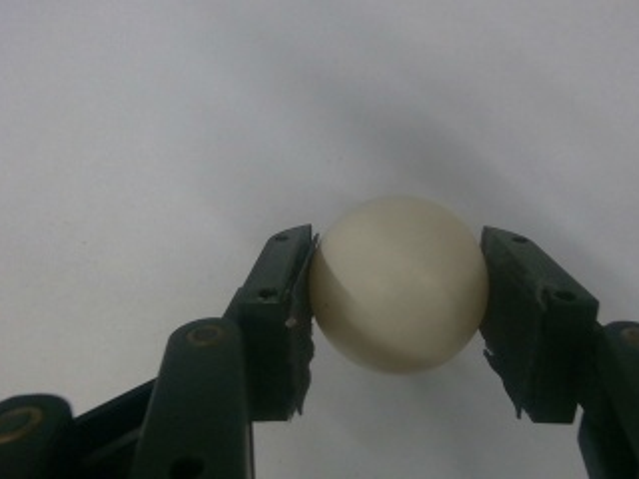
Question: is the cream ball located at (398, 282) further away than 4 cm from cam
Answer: Yep

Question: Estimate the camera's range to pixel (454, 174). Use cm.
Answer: Around 16.2 cm.

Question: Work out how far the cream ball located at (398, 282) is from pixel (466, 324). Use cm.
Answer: Just about 1.7 cm.

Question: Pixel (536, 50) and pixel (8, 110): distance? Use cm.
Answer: Best guess: 20.4 cm.

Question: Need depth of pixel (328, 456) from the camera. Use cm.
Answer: 15.3 cm from the camera.

